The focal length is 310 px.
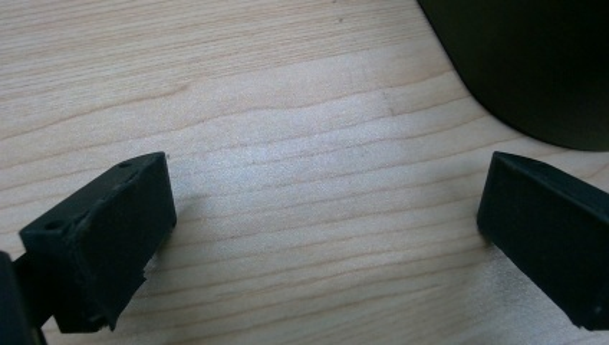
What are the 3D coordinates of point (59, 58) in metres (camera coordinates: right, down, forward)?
(-0.094, -0.044, 0.118)

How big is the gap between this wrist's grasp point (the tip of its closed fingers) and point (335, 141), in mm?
13

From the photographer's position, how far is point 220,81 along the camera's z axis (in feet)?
0.379

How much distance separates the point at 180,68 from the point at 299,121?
51 mm

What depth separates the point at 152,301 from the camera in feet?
0.290

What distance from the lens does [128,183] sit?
0.067 meters

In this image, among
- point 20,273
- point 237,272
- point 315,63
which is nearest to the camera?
point 20,273

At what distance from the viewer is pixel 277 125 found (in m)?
0.109

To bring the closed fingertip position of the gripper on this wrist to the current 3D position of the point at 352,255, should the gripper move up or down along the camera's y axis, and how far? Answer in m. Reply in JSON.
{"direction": "down", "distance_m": 0.023}

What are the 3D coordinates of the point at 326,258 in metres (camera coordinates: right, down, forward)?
(0.007, 0.026, 0.094)

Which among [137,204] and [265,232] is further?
[265,232]

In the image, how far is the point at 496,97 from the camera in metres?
0.108

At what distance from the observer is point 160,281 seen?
0.090m

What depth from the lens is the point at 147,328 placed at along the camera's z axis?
86 millimetres

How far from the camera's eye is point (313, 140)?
0.108 meters

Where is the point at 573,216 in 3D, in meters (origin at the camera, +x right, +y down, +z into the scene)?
(0.052, 0.008, 0.060)

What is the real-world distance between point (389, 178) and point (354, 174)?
1.2 centimetres

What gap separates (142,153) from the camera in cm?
10.5

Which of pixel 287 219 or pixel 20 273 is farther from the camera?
pixel 287 219

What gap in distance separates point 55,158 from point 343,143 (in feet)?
0.318

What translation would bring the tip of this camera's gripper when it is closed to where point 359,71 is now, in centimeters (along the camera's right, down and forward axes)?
(1.1, -4.1, 0.7)

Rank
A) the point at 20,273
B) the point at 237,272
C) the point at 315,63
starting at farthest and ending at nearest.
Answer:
the point at 315,63, the point at 237,272, the point at 20,273

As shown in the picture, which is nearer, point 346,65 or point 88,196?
point 88,196

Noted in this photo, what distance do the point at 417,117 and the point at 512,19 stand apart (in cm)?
4.1

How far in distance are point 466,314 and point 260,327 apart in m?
0.059

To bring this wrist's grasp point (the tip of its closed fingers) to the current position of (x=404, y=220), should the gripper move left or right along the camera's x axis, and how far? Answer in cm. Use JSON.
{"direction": "right", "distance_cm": 2.2}

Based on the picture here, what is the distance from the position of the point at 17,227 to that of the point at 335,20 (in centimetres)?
13.2
